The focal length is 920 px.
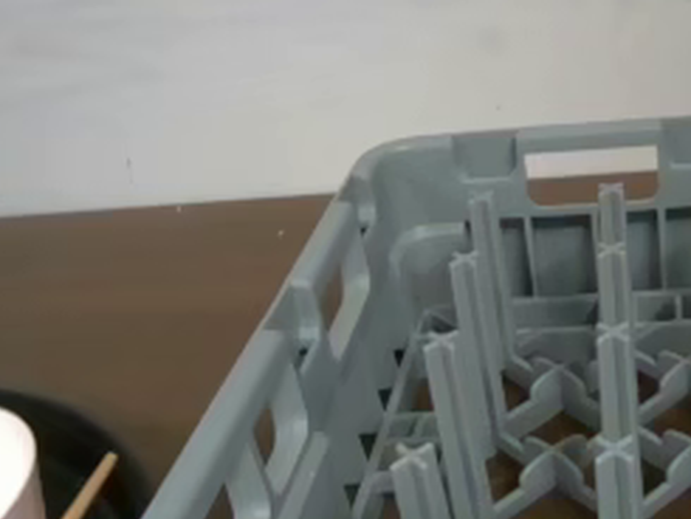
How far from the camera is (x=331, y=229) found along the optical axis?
366 millimetres

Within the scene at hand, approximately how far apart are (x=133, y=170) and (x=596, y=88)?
33.3 centimetres

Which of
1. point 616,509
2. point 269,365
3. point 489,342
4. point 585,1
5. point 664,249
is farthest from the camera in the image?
point 585,1

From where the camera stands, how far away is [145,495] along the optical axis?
391 millimetres

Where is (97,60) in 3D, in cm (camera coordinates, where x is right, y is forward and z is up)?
(-16.0, 67.1, 13.3)

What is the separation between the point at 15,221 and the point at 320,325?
46.3 cm

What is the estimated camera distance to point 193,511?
0.239 meters

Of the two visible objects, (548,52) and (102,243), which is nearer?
(548,52)

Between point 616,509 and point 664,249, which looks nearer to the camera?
point 616,509

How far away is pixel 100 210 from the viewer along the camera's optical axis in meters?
0.722

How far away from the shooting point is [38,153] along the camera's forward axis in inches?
28.13

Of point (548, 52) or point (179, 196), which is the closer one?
point (548, 52)

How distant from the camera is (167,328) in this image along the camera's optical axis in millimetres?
543

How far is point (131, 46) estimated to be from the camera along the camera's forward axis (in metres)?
0.660

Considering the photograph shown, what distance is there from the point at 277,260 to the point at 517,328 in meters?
0.207

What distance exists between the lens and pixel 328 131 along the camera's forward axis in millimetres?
653

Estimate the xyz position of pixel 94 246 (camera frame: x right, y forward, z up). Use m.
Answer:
(-0.161, 0.665, 0.008)

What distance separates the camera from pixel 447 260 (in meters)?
0.441

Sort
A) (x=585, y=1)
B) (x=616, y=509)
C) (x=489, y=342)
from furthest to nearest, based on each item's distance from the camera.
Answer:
(x=585, y=1), (x=489, y=342), (x=616, y=509)

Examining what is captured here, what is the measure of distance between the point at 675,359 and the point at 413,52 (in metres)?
0.315

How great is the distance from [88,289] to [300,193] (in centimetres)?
15.7

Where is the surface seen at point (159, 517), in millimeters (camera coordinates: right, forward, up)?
(-43, 235, -63)

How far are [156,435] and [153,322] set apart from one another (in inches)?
4.46
